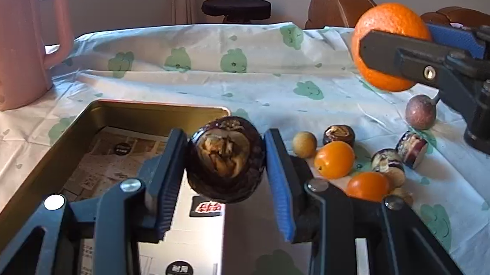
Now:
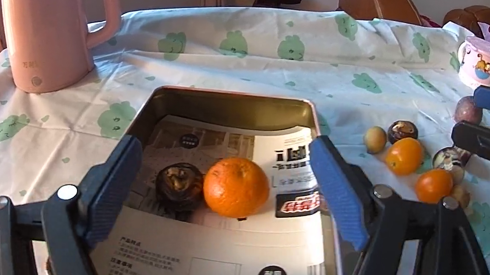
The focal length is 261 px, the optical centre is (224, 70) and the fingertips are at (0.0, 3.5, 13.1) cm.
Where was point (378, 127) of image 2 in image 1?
[307, 133]
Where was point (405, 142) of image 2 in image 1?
[333, 146]
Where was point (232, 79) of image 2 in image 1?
[170, 92]
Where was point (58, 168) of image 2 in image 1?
[12, 172]
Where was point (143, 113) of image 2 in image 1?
[77, 125]
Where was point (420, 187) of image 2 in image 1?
[351, 190]
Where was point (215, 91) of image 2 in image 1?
[145, 103]
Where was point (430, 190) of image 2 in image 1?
[359, 193]
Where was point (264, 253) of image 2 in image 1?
[174, 248]
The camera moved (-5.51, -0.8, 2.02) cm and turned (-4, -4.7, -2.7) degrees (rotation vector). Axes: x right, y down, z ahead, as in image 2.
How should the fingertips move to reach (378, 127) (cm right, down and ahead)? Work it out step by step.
Match in image 1: (307, 133)
Lens distortion: too large to triangulate
Depth ≈ 22.4 cm
Right of the camera ≈ 15.4 cm
Down from the camera ≈ 5.7 cm
Offset = (right, down, depth) − fingertips = (15.4, 5.7, 22.4) − (0.0, 3.5, 13.1) = (15.4, 2.2, 9.3) cm
Between the fingers? no
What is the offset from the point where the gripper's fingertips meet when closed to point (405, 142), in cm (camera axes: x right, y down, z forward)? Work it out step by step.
Match in image 1: (333, 146)
Lens distortion: too large to triangulate
Depth ≈ 19.3 cm
Right of the camera ≈ 16.9 cm
Down from the camera ≈ 6.7 cm
Offset = (right, down, depth) − fingertips = (16.9, 6.7, 19.3) − (0.0, 3.5, 13.1) = (16.9, 3.2, 6.2) cm
Between the fingers? no
